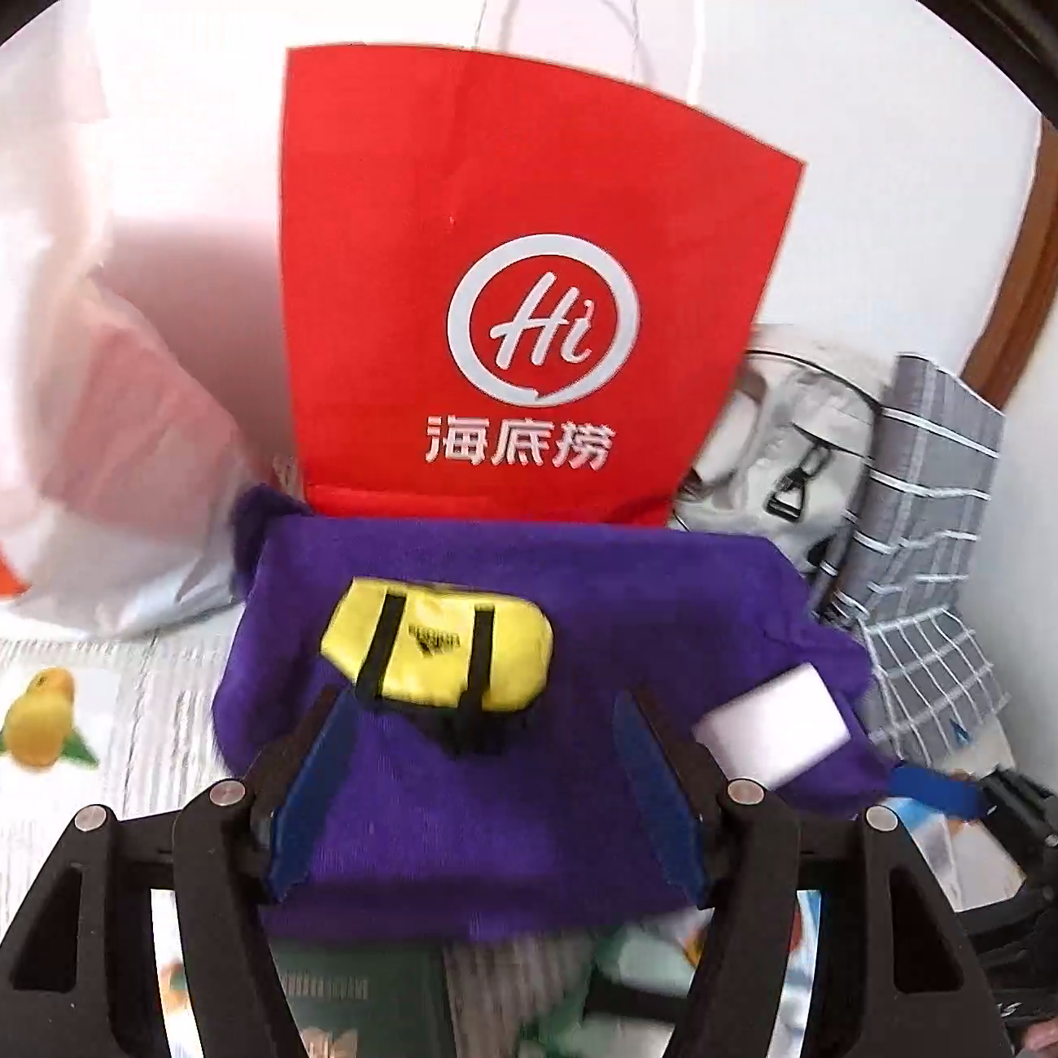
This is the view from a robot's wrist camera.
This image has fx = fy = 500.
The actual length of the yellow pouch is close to four inches.
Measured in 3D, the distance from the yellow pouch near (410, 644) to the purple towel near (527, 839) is four inches.
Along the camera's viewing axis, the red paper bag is seven inches out.
